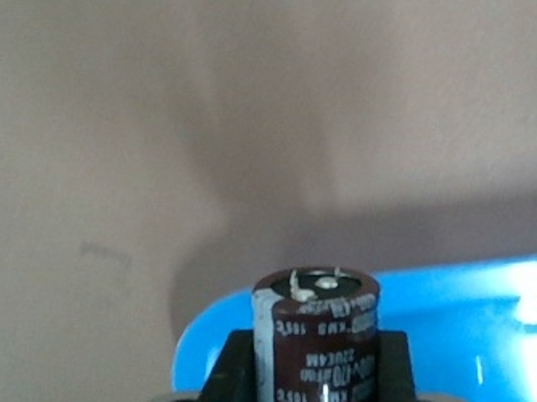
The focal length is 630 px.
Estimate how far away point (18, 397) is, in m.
0.247
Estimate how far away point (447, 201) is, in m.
0.225
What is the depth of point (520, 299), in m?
0.232
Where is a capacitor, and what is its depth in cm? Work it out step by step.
Location: (315, 333)
Edge pixels: (258, 384), (375, 384)
Apparent size = 375 - 258 = 117 px
Actual size ≈ 2.6 cm
Depth = focal length · actual size / apparent size = 630 · 2.6 / 117 = 14.0 cm
